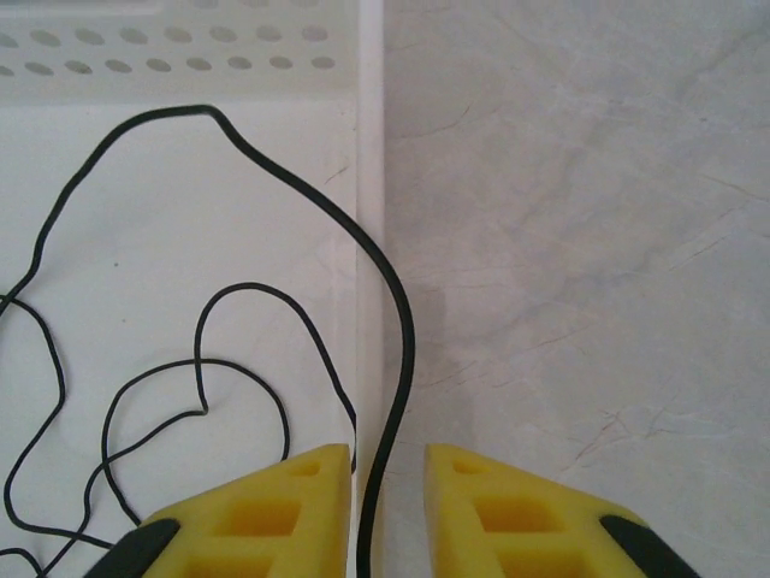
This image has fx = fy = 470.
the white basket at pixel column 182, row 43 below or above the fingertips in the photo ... above
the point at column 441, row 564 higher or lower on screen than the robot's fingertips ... lower
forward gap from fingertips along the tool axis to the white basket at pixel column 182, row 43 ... 10.3 cm
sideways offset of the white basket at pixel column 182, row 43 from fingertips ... left: 6.6 cm
